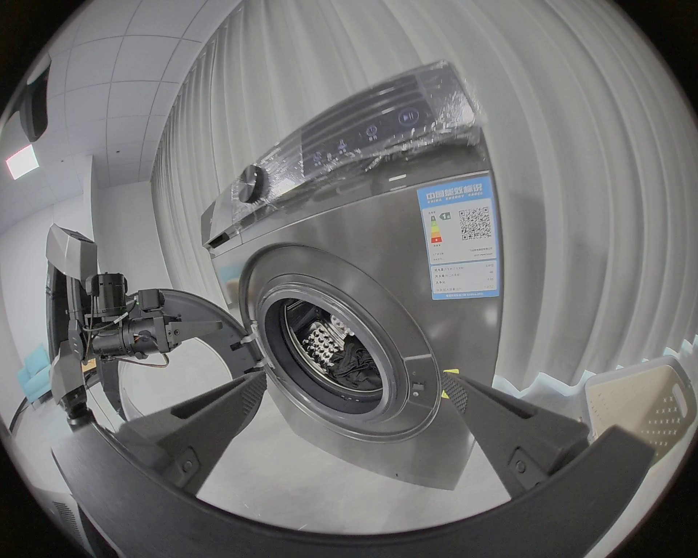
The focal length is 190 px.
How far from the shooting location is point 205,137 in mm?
931

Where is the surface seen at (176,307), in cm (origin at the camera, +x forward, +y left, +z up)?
(31.8, 37.7, -6.4)

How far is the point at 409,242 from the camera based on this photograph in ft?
0.588

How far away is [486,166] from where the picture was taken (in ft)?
0.403

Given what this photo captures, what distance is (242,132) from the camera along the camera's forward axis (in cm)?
75.7

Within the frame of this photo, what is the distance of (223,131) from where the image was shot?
0.827 meters

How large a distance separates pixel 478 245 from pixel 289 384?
1.674ft

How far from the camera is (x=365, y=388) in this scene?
421 mm

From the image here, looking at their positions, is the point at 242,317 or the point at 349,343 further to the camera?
the point at 349,343

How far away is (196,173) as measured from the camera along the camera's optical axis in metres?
1.117

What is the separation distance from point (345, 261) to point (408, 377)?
18.5 cm

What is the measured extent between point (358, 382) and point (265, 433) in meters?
0.577

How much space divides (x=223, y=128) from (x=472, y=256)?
141.6cm

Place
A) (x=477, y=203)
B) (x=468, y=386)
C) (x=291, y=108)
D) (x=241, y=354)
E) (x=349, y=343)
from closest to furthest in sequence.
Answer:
(x=468, y=386) → (x=477, y=203) → (x=241, y=354) → (x=349, y=343) → (x=291, y=108)

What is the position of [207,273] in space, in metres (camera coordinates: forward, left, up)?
(1.510, 1.325, 0.049)

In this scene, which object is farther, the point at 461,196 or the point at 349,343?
the point at 349,343

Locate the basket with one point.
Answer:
(641, 408)

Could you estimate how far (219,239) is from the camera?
14.60 inches
